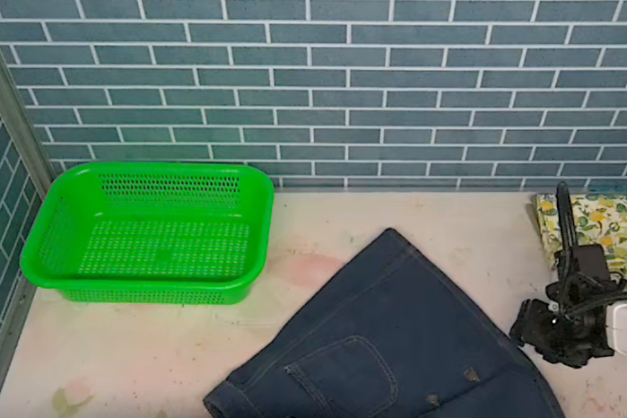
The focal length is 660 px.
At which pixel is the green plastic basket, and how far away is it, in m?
(100, 233), 1.181 m
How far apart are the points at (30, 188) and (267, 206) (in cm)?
47.1
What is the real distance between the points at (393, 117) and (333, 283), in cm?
31.0
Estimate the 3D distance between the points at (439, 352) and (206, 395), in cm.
35.3
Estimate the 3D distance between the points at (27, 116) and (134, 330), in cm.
41.8
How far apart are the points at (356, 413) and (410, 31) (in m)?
0.584
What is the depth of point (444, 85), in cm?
110.1
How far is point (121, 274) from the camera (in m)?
1.116
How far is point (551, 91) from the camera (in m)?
1.113
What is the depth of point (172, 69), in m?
1.076
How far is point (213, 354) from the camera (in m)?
1.020
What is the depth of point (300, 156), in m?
1.225
